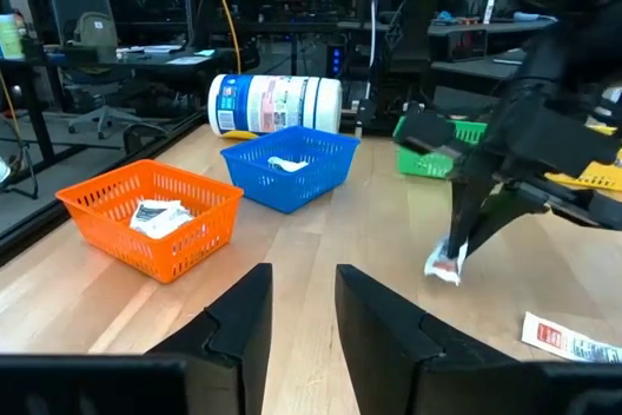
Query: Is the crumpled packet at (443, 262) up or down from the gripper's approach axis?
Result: Down
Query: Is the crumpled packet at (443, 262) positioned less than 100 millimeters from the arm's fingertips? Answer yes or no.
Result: No
